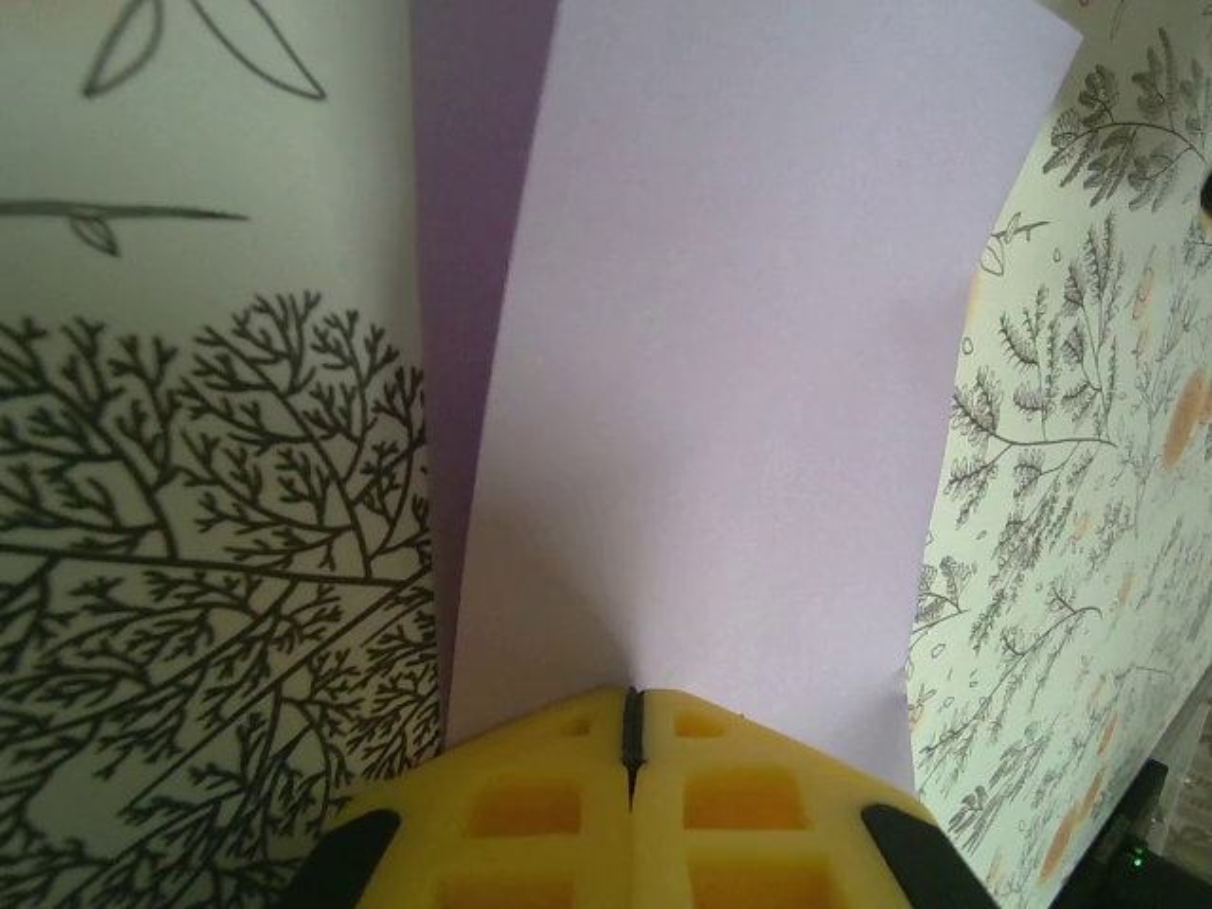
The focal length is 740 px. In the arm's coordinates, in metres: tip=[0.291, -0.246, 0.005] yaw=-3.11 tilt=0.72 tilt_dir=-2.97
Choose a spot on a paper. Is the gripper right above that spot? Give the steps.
Paper: at (767, 184)
Spot straight below the gripper: (621, 721)
Error right in the image ≈ 0.023 m
Error up in the image ≈ 0.064 m
Image right, in the arm's axes = (cos(yaw), sin(yaw)) = (cos(-3.11), sin(-3.11)) = (-1.000, -0.032)
Image up, in the arm's axes = (-sin(yaw), cos(yaw)) = (0.032, -1.000)
Move = error right × image right + error up × image up = 0.023 × (-1.000, -0.032) + 0.064 × (0.032, -1.000) = (-0.021, -0.065) m
New position = tip + move = (0.291, -0.246) + (-0.021, -0.065) = (0.270, -0.311) m
Length of the move = √((-0.021)² + (-0.065)²) = 0.068 m
Lined up (within 0.02 m)? 0.068 ≥ 0.02, so no
